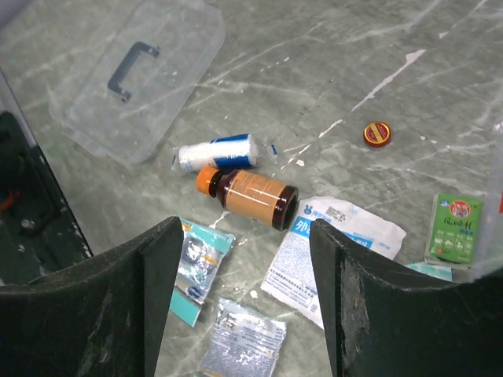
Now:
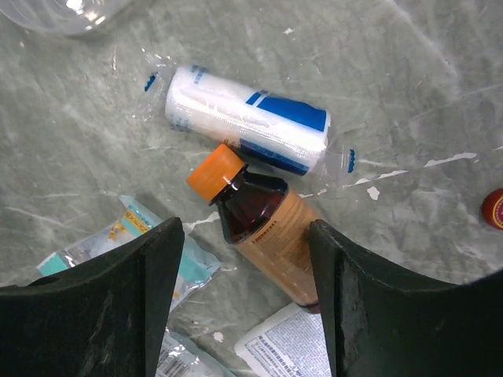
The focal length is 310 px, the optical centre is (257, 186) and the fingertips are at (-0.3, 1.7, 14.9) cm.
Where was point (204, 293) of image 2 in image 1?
[234, 264]
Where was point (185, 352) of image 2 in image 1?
[239, 312]
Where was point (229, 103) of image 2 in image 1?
[203, 146]
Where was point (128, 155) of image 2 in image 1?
[174, 202]
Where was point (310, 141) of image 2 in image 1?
[243, 145]
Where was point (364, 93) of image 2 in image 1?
[270, 122]
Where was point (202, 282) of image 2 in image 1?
[226, 251]
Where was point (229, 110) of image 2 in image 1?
[204, 149]
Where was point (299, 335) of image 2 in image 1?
[294, 259]
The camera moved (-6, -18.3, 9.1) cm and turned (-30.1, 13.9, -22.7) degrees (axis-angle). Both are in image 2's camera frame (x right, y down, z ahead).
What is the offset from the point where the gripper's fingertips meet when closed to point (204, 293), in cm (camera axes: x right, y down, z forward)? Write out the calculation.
Same point in image 1: (234, 264)
Lens distortion: small
Without the rotation = (234, 264) rotated by (30.1, -13.9, 22.7) degrees = (158, 68)
Shift in y = 68 - 293 = -225 px
Pixels from centre = 68 - 186 = -118 px
Depth = (focal length * move down - pixels from centre * move ahead) / shift = (310 * (-18.3) - (-118) * 9.1) / (-225) = (-5673 - (-1073.8)) / (-225) = -4599.2 / (-225) = 20.4 cm
Right of the camera = (x - centre x) * depth / focal length = (204 - 257) * 20.4 / 310 = -3.5 cm
Down from the camera = (y - centre y) * depth / focal length = (293 - 186) * 20.4 / 310 = 7.0 cm
Offset = (right, down, depth) - fingertips = (-3.5, 7.0, 20.4) - (-0.3, 1.7, 14.9) = (-3.2, 5.3, 5.5) cm
Would the fingertips close on that exact spot? no
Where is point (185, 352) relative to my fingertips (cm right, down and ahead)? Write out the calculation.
Same point in image 1: (239, 312)
Lens distortion: small
Without the rotation = (239, 312) rotated by (30.1, -13.9, 22.7) degrees = (149, 116)
Shift in y = 116 - 352 = -236 px
Pixels from centre = 116 - 186 = -70 px
Depth = (focal length * move down - pixels from centre * move ahead) / shift = (310 * (-18.3) - (-70) * 9.1) / (-236) = (-5673 - (-637)) / (-236) = -5036 / (-236) = 21.3 cm
Right of the camera = (x - centre x) * depth / focal length = (185 - 257) * 21.3 / 310 = -4.9 cm
Down from the camera = (y - centre y) * depth / focal length = (352 - 186) * 21.3 / 310 = 11.4 cm
Offset = (right, down, depth) - fingertips = (-4.9, 11.4, 21.3) - (-0.3, 1.7, 14.9) = (-4.6, 9.7, 6.4) cm
Would the fingertips close on that exact spot? no
